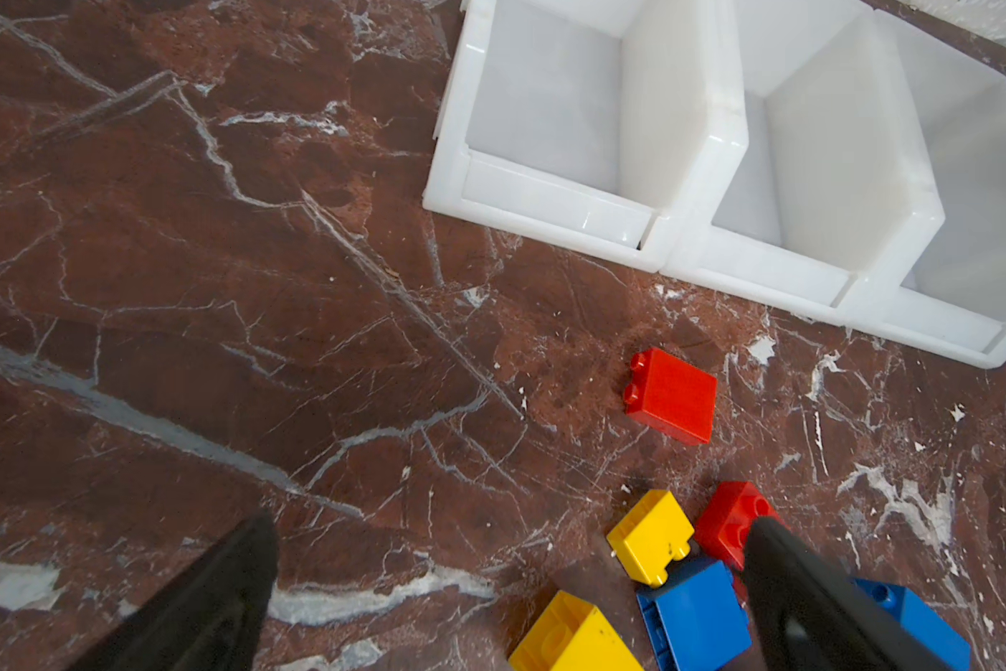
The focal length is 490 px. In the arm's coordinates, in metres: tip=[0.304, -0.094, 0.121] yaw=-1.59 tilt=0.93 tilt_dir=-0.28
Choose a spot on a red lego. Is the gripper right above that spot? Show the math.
Red lego: at (670, 395)
Where the gripper would land: (410, 527)
Gap right in the picture ≈ 0.118 m
Gap up in the picture ≈ 0.051 m
Picture right, in the arm's axes = (cos(yaw), sin(yaw)) = (cos(-1.59), sin(-1.59)) = (-0.019, -1.000)
Picture up, in the arm's axes = (-sin(yaw), cos(yaw)) = (1.000, -0.019)
Move = gap right × picture right + gap up × picture up = 0.118 × (-0.019, -1.000) + 0.051 × (1.000, -0.019) = (0.049, -0.119) m
Target = tip + move = (0.304, -0.094) + (0.049, -0.119) = (0.353, -0.213) m
Distance to move = √(0.049² + (-0.119)²) = 0.129 m
Lined up (within 0.02 m)? 0.129 ≥ 0.02, so no
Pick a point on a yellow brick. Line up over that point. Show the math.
Yellow brick: at (650, 536)
Where the gripper would land: (410, 527)
Gap right in the picture ≈ 0.100 m
Gap up in the picture ≈ -0.004 m
Picture right, in the arm's axes = (cos(yaw), sin(yaw)) = (cos(-1.59), sin(-1.59)) = (-0.019, -1.000)
Picture up, in the arm's axes = (-sin(yaw), cos(yaw)) = (1.000, -0.019)
Move = gap right × picture right + gap up × picture up = 0.100 × (-0.019, -1.000) + (-0.004) × (1.000, -0.019) = (-0.006, -0.100) m
Target = tip + move = (0.304, -0.094) + (-0.006, -0.100) = (0.298, -0.194) m
Distance to move = √((-0.006)² + (-0.100)²) = 0.100 m
Lined up before moving (within 0.02 m)? 0.100 ≥ 0.02, so no
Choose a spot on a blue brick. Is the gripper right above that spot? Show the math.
Blue brick: at (913, 611)
Where the gripper would land: (410, 527)
Gap right in the picture ≈ 0.224 m
Gap up in the picture ≈ -0.035 m
Picture right, in the arm's axes = (cos(yaw), sin(yaw)) = (cos(-1.59), sin(-1.59)) = (-0.019, -1.000)
Picture up, in the arm's axes = (-sin(yaw), cos(yaw)) = (1.000, -0.019)
Move = gap right × picture right + gap up × picture up = 0.224 × (-0.019, -1.000) + (-0.035) × (1.000, -0.019) = (-0.039, -0.223) m
Target = tip + move = (0.304, -0.094) + (-0.039, -0.223) = (0.265, -0.317) m
Distance to move = √((-0.039)² + (-0.223)²) = 0.226 m
Lined up (within 0.02 m)? 0.226 ≥ 0.02, so no
